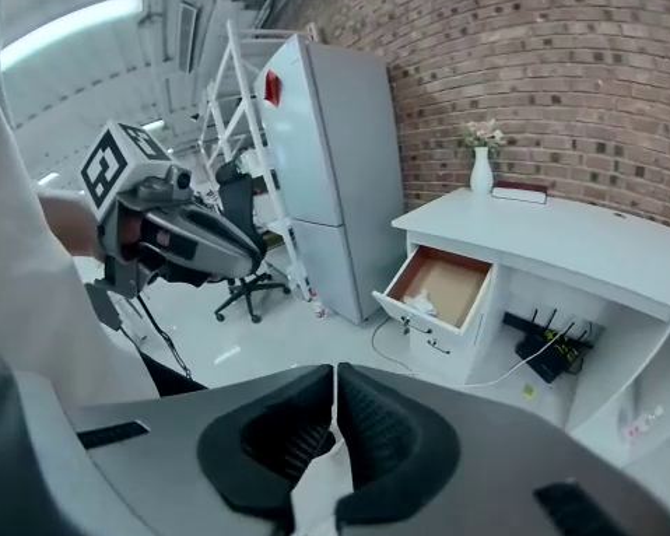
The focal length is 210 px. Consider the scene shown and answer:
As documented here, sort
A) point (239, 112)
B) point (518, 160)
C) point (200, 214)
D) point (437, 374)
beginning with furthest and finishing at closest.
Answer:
point (239, 112), point (437, 374), point (518, 160), point (200, 214)

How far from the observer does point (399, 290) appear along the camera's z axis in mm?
829

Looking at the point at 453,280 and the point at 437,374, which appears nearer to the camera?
the point at 453,280

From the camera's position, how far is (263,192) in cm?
177.5

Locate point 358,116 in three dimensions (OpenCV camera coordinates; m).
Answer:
(0.129, -0.789, 0.957)

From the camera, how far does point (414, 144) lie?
116.2 centimetres

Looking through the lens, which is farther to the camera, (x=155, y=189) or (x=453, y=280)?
(x=453, y=280)

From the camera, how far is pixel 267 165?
1323 mm

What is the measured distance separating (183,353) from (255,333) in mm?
687

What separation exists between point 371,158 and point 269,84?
0.693 m

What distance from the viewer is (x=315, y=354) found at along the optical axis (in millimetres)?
1327

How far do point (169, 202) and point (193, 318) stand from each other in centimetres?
225.6

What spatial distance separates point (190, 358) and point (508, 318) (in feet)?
7.514

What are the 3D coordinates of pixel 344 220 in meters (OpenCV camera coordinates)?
(0.052, -0.250, 1.096)

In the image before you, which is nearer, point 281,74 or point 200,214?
point 200,214

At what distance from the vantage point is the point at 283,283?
77.09 inches

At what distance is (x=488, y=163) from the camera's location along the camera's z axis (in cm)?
82.8

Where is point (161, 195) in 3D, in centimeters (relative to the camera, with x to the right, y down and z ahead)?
(-16.7, -6.8, 16.2)

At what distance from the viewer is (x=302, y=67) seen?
0.699 meters

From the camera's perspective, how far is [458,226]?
0.658 metres

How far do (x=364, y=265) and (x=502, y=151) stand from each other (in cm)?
97.8

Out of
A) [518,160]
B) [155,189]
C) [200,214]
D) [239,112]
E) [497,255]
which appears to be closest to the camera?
[155,189]

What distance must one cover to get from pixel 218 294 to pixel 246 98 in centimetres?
197.9
